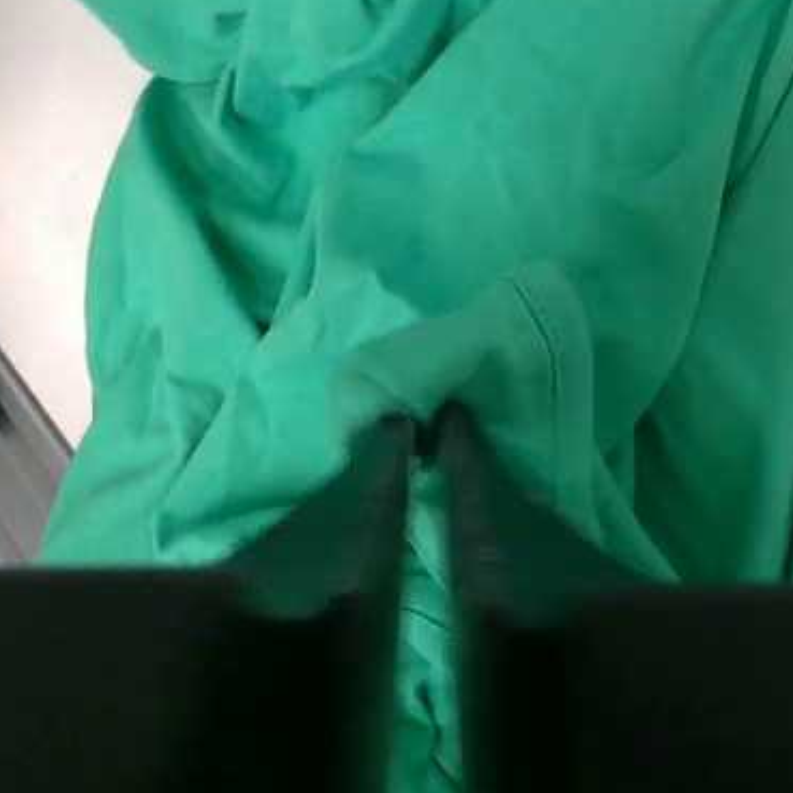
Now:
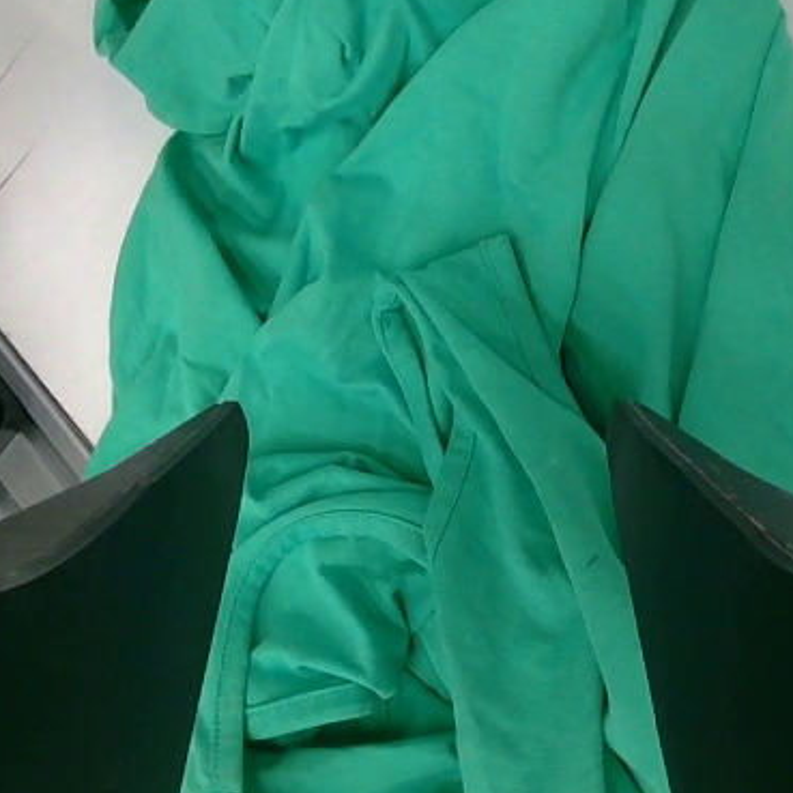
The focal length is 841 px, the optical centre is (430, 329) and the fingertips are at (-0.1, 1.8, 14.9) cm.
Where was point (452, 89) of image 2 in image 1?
[516, 49]
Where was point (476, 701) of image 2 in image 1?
out of view
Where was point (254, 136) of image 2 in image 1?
[251, 92]
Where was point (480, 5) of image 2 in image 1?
out of view
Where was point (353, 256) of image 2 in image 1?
[364, 265]
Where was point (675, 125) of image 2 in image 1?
out of view
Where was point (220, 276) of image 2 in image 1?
[207, 271]
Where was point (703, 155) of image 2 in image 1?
out of view
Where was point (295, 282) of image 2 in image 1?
[299, 288]
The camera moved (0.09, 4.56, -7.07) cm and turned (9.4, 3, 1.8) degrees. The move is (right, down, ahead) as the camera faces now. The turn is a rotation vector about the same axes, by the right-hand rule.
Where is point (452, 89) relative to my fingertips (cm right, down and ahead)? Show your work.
Same point in image 1: (516, 49)
Lens distortion: small
Corrected for the turn = (516, 49) rotated by (-9.4, -3, -1.8) degrees = (463, 195)
Disparity in y = 195 - 89 = 106 px
Pixels from centre = 195 - 329 = -134 px
Depth = (focal length × move down - pixels from centre × move ahead) / disparity = (841 × 4.56 - (-134) × (-7.07)) / 106 = (3834.96 - 947.38) / 106 = 2887.58 / 106 = 27.2 cm
Right of the camera = (x - centre x) × depth / focal length = (452 - 430) × 27.2 / 841 = 0.7 cm
Down from the camera = (y - centre y) × depth / focal length = (89 - 329) × 27.2 / 841 = -7.8 cm
Offset = (right, down, depth) - fingertips = (0.7, -7.8, 27.2) - (-0.1, 1.8, 14.9) = (0.8, -9.6, 12.3) cm
Between the fingers? no
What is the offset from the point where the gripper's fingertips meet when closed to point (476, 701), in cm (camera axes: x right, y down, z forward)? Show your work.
Same point in image 1: out of view, so can't triangulate
Depth by eye ≈ 23.6 cm
Right of the camera = (x - centre x) × depth / focal length = (476 - 430) × 23.6 / 841 = 1.3 cm
Down from the camera = (y - centre y) × depth / focal length = (701 - 329) × 23.6 / 841 = 10.4 cm
Offset = (right, down, depth) - fingertips = (1.3, 10.4, 23.6) - (-0.1, 1.8, 14.9) = (1.4, 8.6, 8.7) cm
Between the fingers? no
